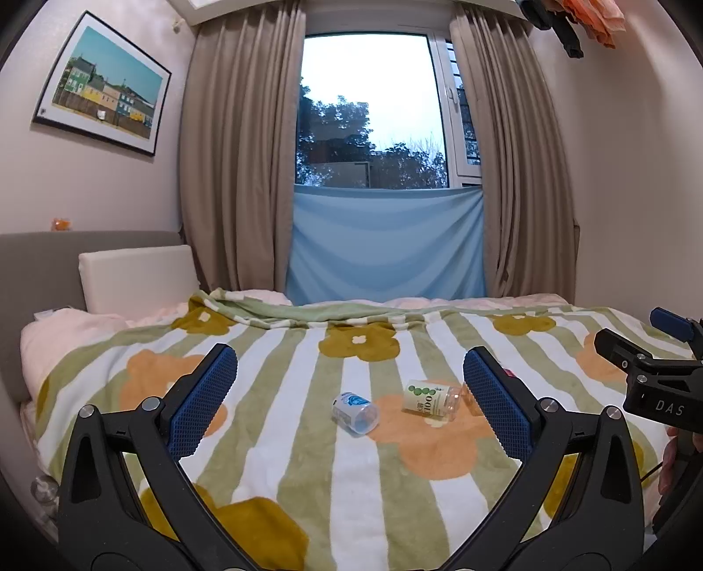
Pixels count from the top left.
Input: Does the camera see the point at (553, 371) at a greater distance than the blue-and-white label @ (354, 400)? Reply YES or NO.
Output: YES
Input: Distance, the point at (188, 439) to the blue-and-white label @ (354, 400), in centimeters?
Output: I get 38.4 cm.
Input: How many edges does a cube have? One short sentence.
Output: A cube has twelve edges.
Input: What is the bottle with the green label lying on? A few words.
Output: On the flowered blanket
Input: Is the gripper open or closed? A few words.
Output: It is open
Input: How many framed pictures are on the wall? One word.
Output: One
